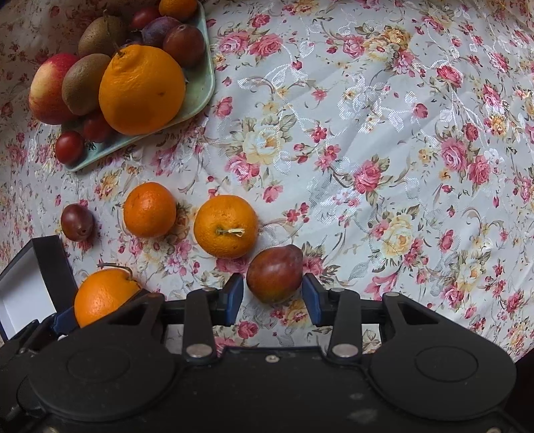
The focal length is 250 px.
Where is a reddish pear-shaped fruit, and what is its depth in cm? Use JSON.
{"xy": [275, 272], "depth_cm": 14.9}
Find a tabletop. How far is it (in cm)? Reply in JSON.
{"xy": [367, 110], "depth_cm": 16.2}
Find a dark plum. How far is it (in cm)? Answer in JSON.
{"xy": [77, 222], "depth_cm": 16.7}
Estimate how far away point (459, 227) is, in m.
0.157
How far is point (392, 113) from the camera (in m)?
0.159
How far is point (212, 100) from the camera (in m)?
0.169
